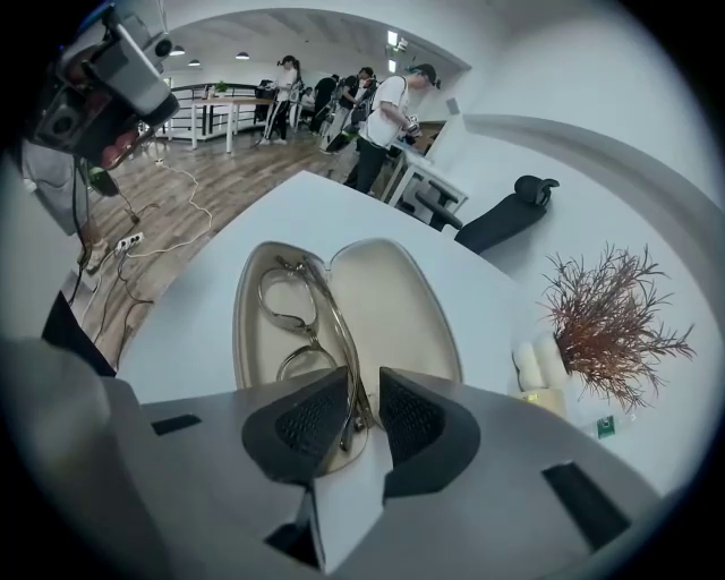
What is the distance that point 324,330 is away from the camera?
14.8 centimetres

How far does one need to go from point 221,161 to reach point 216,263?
2.549 metres

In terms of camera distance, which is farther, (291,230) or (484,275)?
(484,275)

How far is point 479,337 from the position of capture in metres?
0.227

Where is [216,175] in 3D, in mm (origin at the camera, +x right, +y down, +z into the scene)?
(-1527, -1176, 1281)

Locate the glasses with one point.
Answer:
[297,305]

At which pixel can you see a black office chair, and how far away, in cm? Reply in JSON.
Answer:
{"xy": [503, 215], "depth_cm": 71.7}

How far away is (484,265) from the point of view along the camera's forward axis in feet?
1.292

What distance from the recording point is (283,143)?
2.370 meters

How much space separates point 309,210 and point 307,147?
345.3 cm

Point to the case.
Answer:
(398, 305)

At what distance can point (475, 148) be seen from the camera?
1249 millimetres

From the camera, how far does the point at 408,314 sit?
0.136 metres

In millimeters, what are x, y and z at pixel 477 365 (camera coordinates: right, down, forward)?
(155, 106, 193)

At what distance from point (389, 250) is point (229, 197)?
1717mm

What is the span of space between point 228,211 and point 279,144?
2239 millimetres

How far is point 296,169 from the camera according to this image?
1.849 metres

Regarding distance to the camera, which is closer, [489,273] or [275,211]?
[275,211]

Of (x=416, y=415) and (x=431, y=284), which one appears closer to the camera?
(x=416, y=415)

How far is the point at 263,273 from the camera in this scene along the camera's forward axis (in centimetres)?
15.0
